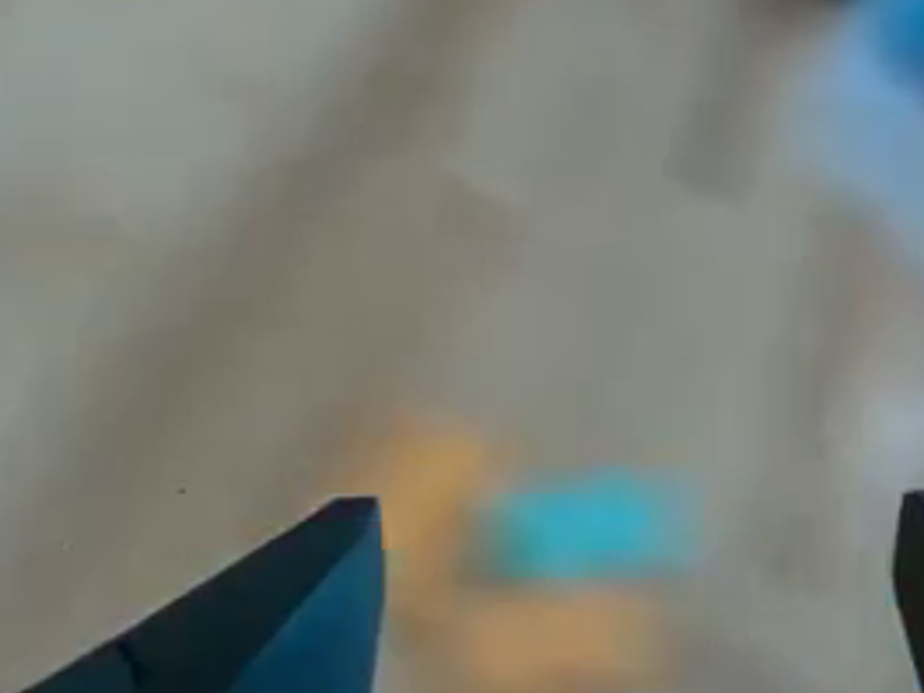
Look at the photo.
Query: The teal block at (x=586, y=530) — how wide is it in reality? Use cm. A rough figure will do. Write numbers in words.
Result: Three centimetres
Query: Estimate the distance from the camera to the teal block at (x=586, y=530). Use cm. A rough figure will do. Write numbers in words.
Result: Thirty-six centimetres
